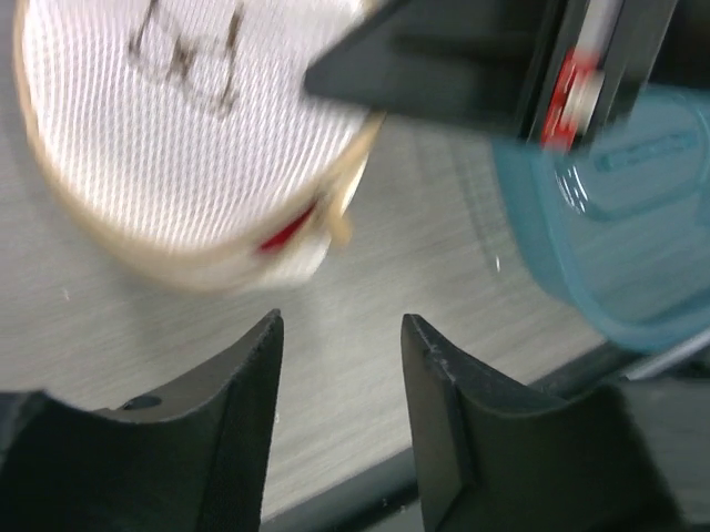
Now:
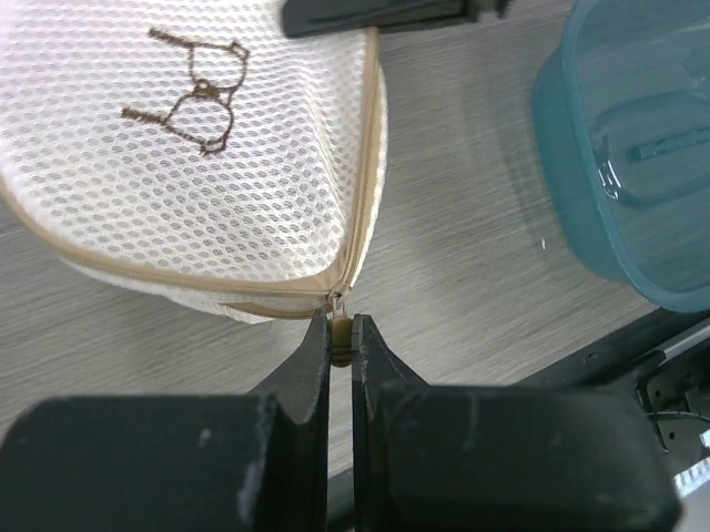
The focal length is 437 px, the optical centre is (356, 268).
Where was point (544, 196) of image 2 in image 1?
[501, 211]
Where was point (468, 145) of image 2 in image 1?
[416, 154]
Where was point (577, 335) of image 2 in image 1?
[534, 363]
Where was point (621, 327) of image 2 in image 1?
[583, 353]
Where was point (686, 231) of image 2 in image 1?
[656, 246]
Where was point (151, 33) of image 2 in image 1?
out of view
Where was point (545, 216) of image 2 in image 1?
[500, 234]
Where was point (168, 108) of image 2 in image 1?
out of view
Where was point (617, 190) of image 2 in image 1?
[583, 202]
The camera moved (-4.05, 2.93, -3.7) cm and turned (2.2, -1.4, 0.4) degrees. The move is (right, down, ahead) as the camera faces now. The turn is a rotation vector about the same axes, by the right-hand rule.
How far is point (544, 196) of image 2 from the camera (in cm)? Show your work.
Match in image 1: (501, 211)
Lens distortion: small
Corrected for the turn = (501, 211) rotated by (-2.2, 1.4, -0.4) degrees = (512, 227)
Parallax in x = 512 − 544 = -32 px
Pixels from centre = 512 − 356 = 156 px
Depth = (focal length × move right − pixels from centre × move ahead) / parallax = (437 × (-4.05) − 156 × (-3.7)) / (-32) = (-1769.85 − (-577.2)) / (-32) = -1192.65 / (-32) = 37.3 cm
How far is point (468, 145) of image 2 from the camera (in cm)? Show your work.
Match in image 1: (416, 154)
Lens distortion: small
Corrected for the turn = (416, 154) rotated by (-2.2, 1.4, -0.4) degrees = (426, 171)
Parallax in x = 426 − 468 = -42 px
Pixels from centre = 426 − 356 = 70 px
Depth = (focal length × move right − pixels from centre × move ahead) / parallax = (437 × (-4.05) − 70 × (-3.7)) / (-42) = (-1769.85 − (-259)) / (-42) = -1510.85 / (-42) = 36.0 cm
